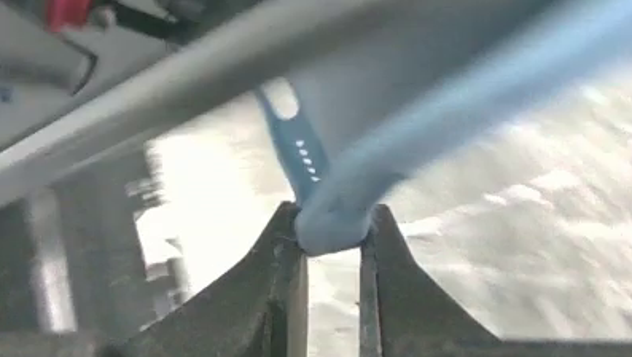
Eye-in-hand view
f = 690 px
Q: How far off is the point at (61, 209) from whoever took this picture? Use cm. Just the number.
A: 39.1
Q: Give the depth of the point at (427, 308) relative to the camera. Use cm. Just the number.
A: 8.8
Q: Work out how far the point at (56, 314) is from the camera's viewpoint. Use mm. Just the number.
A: 377
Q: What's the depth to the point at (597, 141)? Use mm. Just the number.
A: 355
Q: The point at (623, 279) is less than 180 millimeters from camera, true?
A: No
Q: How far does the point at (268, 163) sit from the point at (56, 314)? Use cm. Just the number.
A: 13.6
